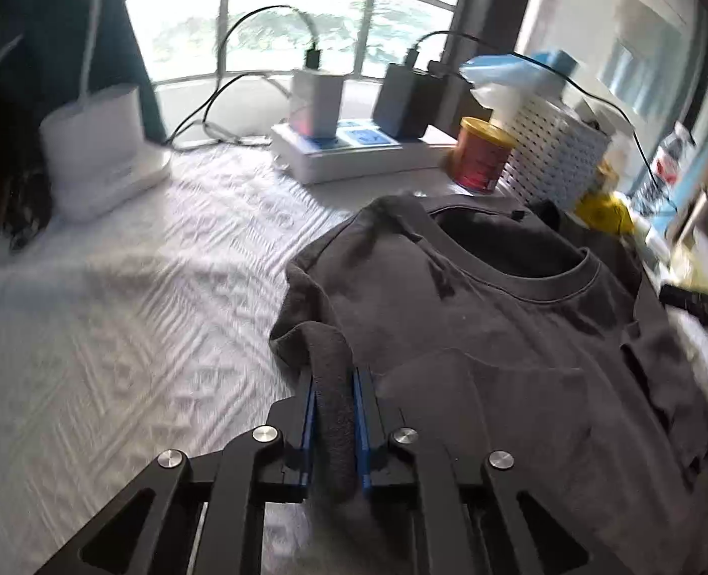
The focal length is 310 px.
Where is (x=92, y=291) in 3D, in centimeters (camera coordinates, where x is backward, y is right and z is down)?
(-12.4, -14.2, 0.1)

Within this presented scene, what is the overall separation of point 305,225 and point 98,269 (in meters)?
0.13

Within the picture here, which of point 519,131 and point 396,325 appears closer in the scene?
point 396,325

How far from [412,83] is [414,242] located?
0.14 metres

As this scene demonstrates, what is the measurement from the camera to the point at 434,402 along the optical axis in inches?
4.69

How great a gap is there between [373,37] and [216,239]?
1829 millimetres

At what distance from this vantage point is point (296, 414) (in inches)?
3.43

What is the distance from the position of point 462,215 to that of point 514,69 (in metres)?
0.17

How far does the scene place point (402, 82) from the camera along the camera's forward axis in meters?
0.22

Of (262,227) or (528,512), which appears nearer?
(528,512)

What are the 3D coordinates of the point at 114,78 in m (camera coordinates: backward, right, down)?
(-0.153, -0.196, -0.179)

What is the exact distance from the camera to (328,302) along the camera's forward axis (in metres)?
0.14

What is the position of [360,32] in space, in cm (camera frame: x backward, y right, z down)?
(-128.3, 5.9, -142.0)

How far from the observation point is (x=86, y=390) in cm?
9.5

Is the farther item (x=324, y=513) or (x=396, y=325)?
(x=396, y=325)

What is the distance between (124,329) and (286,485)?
0.375ft

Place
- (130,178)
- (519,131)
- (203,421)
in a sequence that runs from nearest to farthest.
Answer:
(203,421), (130,178), (519,131)

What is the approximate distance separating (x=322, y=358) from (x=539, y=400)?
11.8cm

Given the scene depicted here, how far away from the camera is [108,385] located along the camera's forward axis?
0.10 m

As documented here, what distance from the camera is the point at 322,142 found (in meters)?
0.22

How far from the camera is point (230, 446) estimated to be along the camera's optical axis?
69 mm

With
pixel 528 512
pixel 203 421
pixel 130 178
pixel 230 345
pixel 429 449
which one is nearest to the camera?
pixel 528 512

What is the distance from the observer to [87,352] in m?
0.10
